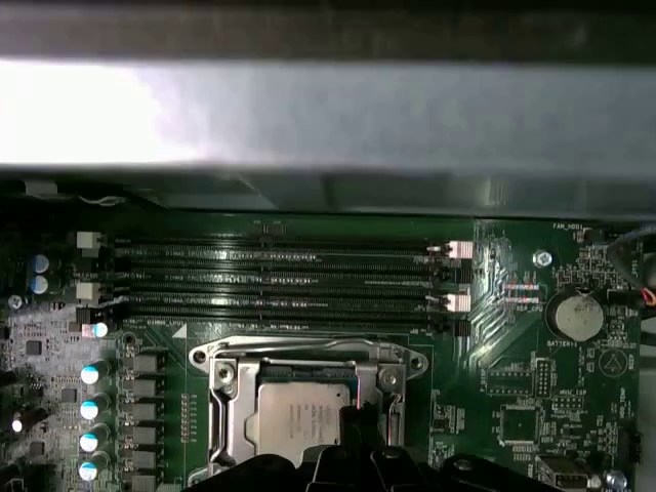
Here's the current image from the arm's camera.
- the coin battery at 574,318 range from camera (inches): 7
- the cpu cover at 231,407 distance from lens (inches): 7
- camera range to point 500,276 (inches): 7
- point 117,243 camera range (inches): 7
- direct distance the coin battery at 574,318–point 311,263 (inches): 4
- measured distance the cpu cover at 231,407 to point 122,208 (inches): 4
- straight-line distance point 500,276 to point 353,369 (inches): 3
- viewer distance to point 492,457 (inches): 7
